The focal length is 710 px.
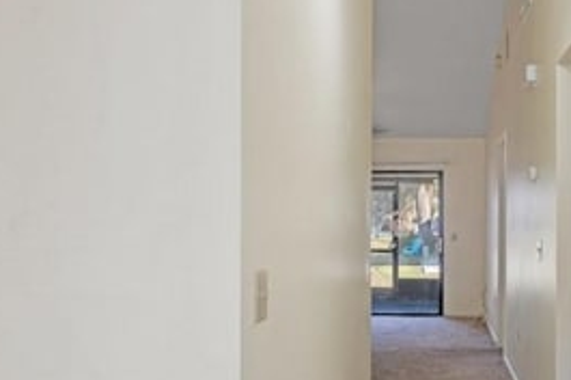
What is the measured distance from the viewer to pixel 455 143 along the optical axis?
9192mm

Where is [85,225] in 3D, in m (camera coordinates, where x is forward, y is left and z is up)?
(1.48, 0.39, -0.07)

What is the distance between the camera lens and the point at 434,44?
23.2 feet

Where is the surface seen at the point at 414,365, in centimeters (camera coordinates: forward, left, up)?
(613, -116, -156)

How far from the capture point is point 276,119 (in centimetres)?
174

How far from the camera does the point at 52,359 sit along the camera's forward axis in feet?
4.91

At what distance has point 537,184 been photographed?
4.03m

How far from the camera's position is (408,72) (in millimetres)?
7641

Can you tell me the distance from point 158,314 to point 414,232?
8.41 metres

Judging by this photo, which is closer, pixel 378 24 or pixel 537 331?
pixel 537 331

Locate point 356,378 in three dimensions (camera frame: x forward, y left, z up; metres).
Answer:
(3.43, -0.36, -0.93)

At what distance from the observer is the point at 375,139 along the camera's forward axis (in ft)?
30.7

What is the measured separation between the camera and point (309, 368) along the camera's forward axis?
7.21 ft

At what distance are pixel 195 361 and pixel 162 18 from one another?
676 millimetres

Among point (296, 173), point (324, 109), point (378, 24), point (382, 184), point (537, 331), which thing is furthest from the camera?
point (382, 184)

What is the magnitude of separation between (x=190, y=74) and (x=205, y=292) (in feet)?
1.40

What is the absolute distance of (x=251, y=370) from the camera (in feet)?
4.93

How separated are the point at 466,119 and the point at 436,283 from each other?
2.33 metres

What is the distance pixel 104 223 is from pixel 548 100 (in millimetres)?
2902

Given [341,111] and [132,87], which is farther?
[341,111]

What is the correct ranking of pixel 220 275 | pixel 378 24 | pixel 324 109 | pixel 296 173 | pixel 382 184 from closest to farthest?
1. pixel 220 275
2. pixel 296 173
3. pixel 324 109
4. pixel 378 24
5. pixel 382 184

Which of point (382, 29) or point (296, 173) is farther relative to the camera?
point (382, 29)

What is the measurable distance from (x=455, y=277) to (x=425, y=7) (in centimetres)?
408
